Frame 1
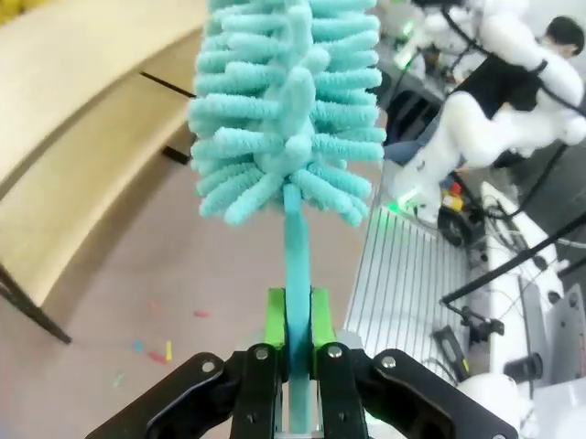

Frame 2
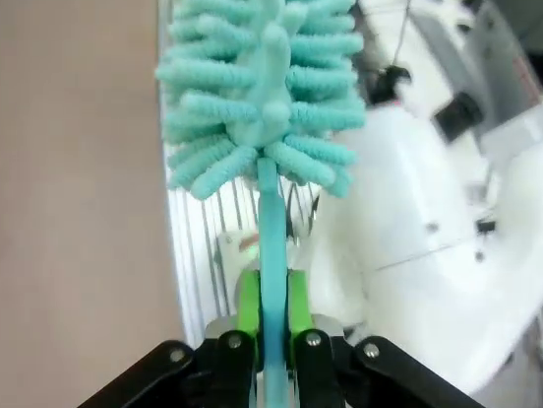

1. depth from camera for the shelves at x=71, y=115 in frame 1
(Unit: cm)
20.0
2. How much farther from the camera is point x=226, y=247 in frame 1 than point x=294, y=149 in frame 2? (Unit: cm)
45.6
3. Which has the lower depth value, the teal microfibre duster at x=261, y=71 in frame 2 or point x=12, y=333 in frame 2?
teal microfibre duster at x=261, y=71 in frame 2
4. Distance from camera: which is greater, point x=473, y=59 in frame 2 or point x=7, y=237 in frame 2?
point x=473, y=59 in frame 2
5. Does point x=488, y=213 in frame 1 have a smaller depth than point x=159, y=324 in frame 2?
No
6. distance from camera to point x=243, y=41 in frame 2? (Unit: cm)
11.4
